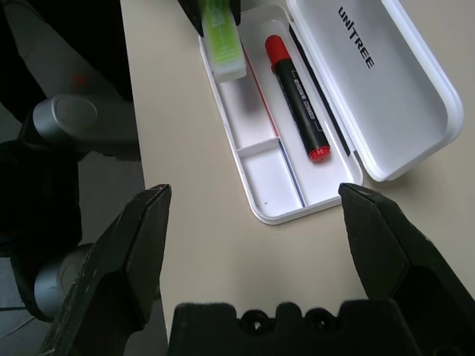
Question: open gripper how much for the marker @ column 315, row 142? Answer in centimetres. Number only.
Answer: 1.6

Question: I want to know how far the marker @ column 315, row 142 is from the camera. Answer in centimetres. Number only.
Answer: 22.8

